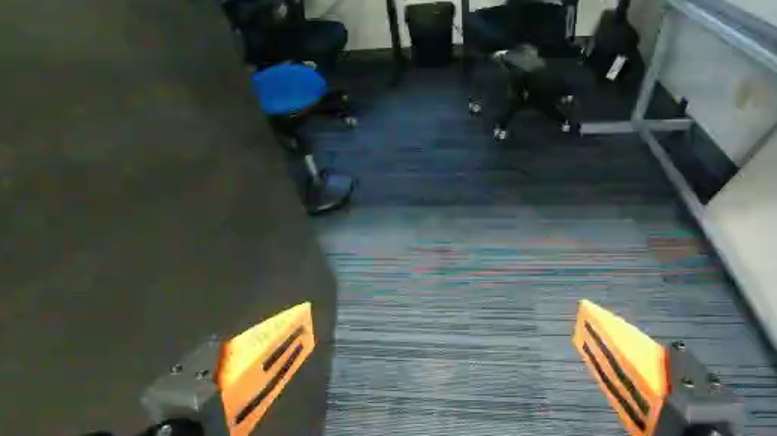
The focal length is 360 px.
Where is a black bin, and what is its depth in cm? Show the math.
Pixel: (429, 21)
Edge pixels: (410, 34), (452, 34)
Size in pixels = 452 - 410 = 42 px
Actual size ≈ 31.8 cm
Depth = focal length * actual size / size in pixels = 360 * 31.8 / 42 = 272.6 cm
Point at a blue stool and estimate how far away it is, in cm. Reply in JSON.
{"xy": [290, 88], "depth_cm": 130.3}
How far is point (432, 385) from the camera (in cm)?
105.2
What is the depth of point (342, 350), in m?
1.153
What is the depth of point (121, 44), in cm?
42.5
